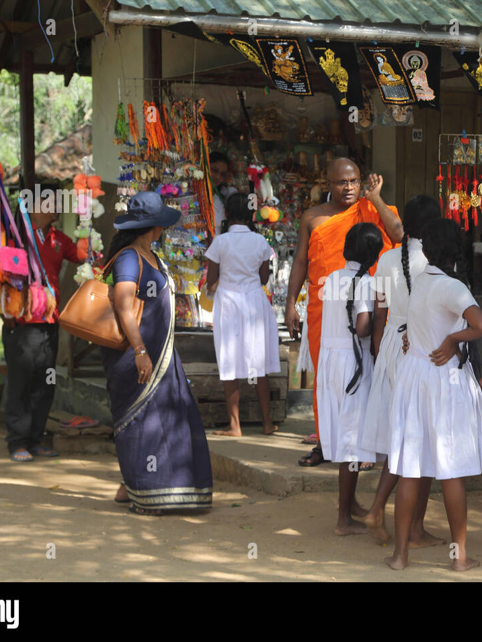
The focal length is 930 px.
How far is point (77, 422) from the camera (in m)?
7.645
